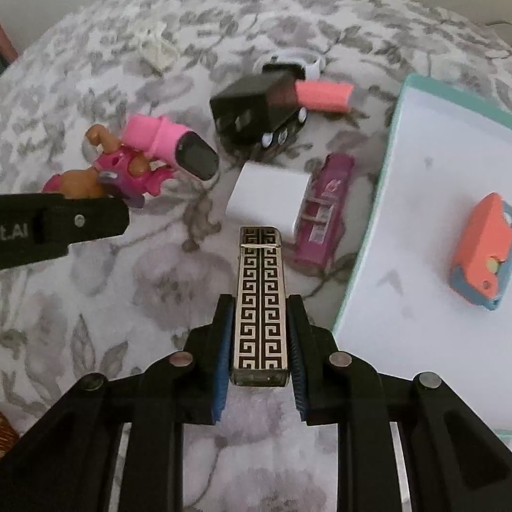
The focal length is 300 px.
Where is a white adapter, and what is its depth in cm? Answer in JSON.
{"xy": [270, 198], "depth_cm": 17.2}
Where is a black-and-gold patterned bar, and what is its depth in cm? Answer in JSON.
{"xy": [261, 266], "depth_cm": 12.5}
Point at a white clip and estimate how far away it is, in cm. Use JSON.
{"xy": [155, 48], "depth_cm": 27.4}
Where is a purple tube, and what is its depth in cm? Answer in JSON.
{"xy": [324, 208], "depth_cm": 18.2}
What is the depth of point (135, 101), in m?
0.276
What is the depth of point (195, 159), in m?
0.136
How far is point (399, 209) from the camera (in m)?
0.182
